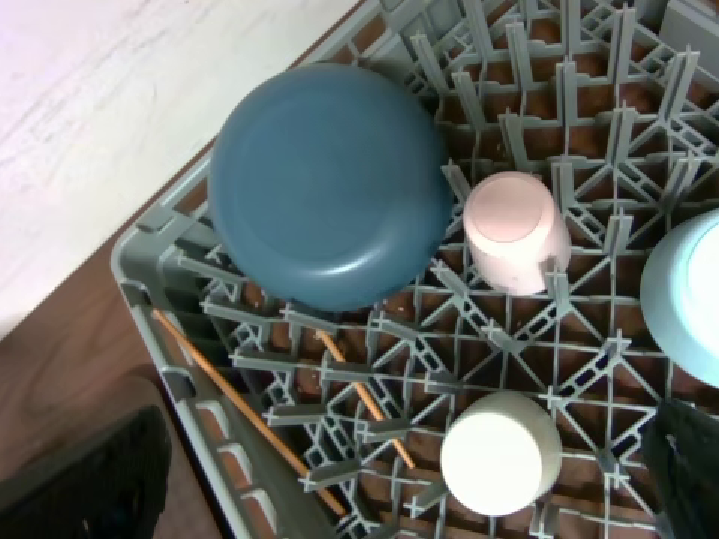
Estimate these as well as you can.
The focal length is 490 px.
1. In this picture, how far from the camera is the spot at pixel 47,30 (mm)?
Depth: 412 millimetres.
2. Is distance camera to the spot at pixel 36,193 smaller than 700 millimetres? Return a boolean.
True
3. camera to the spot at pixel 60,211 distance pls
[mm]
Looks like 542 millimetres.
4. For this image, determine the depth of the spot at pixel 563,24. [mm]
Roughly 382 millimetres.
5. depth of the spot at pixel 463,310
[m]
I'd say 0.39 metres.
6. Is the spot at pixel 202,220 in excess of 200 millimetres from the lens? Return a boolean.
True
